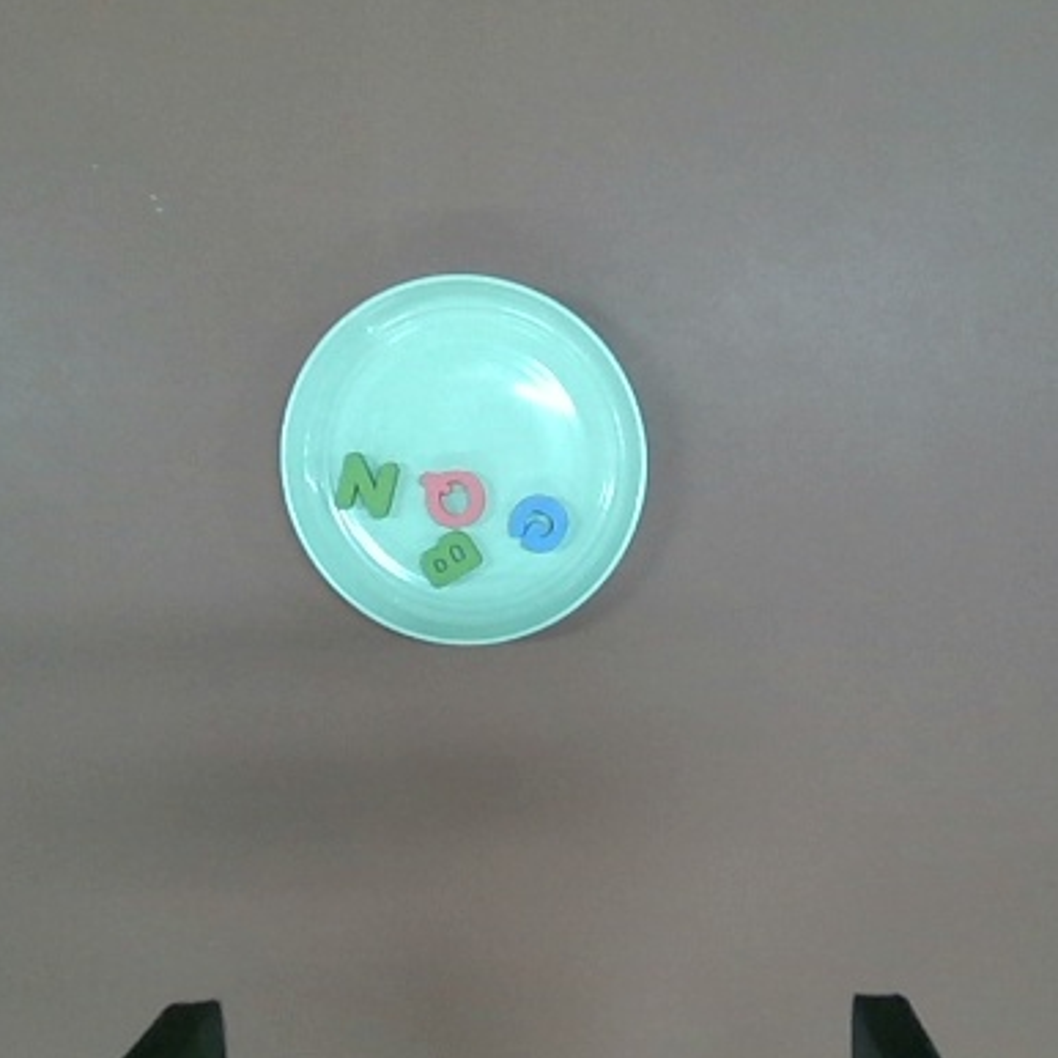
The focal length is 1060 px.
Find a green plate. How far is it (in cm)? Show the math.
Pixel: (467, 434)
Endpoints: (464, 275), (464, 642)
Span in pixels = 642 - 275 = 367 px
Actual span ≈ 19.8 cm
Distance from the camera = focal length · actual span / span in pixels = 1060 · 19.8 / 367 = 57.2 cm
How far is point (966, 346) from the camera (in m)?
0.58
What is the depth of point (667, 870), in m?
0.64
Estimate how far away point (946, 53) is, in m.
0.56
